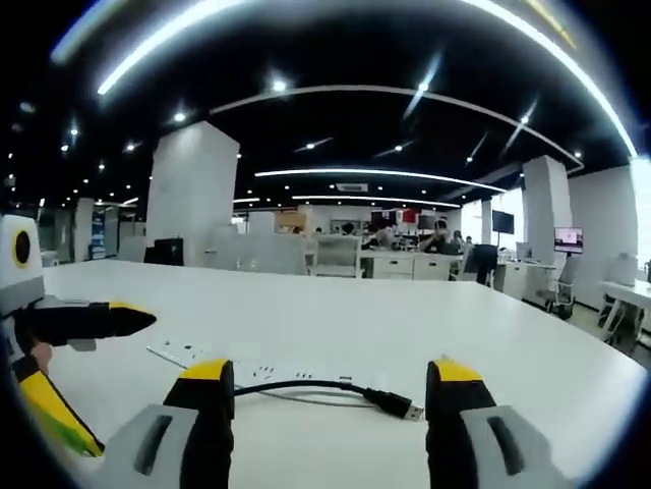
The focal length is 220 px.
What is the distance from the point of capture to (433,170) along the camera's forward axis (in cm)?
451.1

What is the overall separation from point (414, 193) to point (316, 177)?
2440 millimetres

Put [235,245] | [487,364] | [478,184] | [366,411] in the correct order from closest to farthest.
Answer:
[366,411], [487,364], [235,245], [478,184]

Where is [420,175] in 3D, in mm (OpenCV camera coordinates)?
(2117, -1898, 4359)

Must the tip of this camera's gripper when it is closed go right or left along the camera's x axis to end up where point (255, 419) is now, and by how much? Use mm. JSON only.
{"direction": "left", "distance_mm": 71}

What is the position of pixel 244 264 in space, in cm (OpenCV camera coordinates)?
(-41.5, 2.9, 101.7)

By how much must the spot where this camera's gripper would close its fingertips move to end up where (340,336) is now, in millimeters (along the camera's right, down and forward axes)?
(7, 60, 177)

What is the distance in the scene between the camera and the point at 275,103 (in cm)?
255.4

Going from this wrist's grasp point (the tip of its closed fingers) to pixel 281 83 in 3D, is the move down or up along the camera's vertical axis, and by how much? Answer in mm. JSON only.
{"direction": "up", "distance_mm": 1895}

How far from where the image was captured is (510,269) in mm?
1837

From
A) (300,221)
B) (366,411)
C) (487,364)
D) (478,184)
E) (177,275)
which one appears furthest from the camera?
(478,184)

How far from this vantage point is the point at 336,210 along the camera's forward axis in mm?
5290

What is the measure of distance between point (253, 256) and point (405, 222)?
5.100 meters

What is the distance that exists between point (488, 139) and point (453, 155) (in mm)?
1024

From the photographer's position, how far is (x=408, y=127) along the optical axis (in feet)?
9.958

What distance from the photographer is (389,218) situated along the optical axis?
4.686 meters

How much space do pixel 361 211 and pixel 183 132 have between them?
427.7 centimetres

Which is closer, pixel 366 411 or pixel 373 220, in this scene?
pixel 366 411

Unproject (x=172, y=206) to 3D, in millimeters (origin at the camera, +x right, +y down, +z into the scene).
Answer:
(-2024, -680, 2206)

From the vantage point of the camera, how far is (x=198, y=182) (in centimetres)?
228.3

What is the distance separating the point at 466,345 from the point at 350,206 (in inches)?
206.56

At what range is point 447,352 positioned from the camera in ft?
0.785

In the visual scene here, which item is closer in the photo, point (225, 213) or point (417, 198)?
point (225, 213)

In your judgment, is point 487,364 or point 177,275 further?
point 177,275

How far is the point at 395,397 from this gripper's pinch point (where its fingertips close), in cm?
7.6

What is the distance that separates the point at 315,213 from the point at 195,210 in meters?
3.356

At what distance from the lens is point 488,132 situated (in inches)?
96.94
